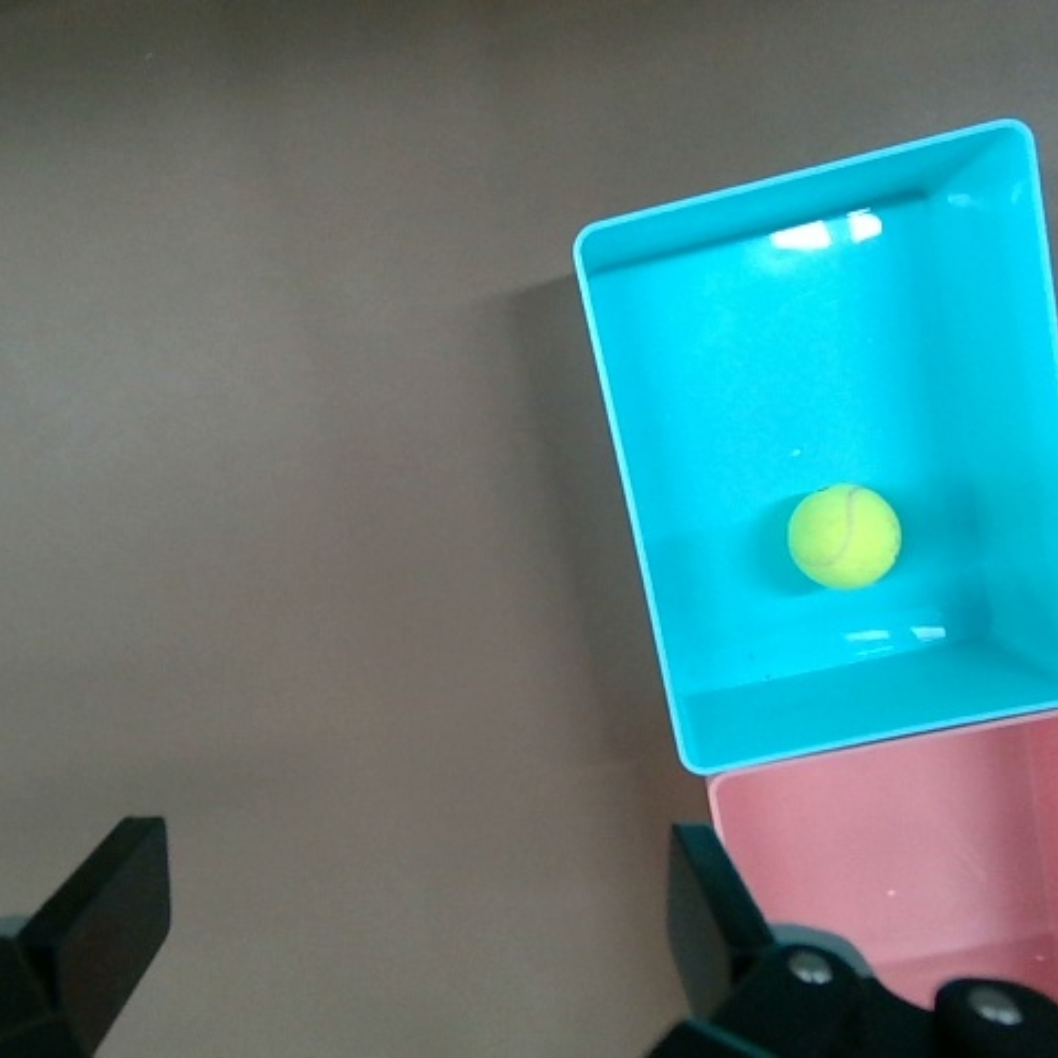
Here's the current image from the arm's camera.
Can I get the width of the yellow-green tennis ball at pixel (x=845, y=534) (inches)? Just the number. 2.5
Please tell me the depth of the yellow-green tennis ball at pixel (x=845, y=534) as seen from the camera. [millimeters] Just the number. 516
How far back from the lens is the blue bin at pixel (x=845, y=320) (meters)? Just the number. 0.549
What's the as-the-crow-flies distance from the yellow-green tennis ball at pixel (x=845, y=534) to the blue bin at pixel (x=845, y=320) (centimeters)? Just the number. 14.3
